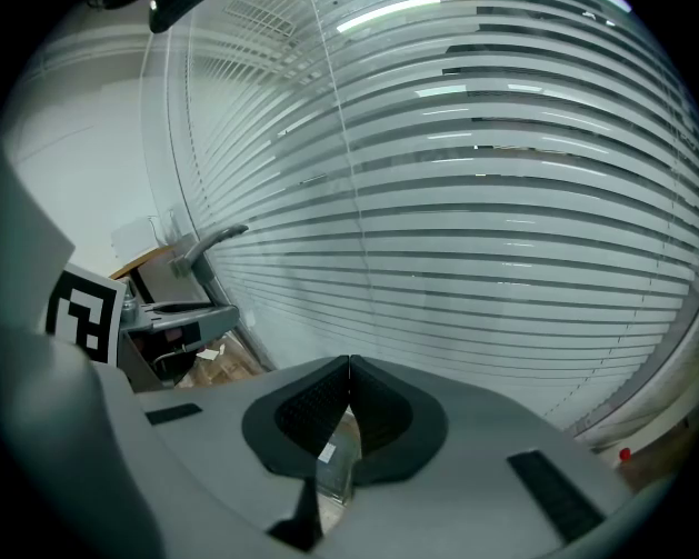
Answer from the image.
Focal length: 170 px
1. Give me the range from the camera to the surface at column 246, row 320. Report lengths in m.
I'd estimate 0.566 m.
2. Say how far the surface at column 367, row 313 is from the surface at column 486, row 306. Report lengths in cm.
Straight line: 14.8 cm.
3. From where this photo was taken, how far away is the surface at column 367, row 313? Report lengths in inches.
About 9.2 in.
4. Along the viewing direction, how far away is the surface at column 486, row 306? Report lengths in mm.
I'd estimate 144 mm.
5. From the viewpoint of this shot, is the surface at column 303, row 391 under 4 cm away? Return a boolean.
False
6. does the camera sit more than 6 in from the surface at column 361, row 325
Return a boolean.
True
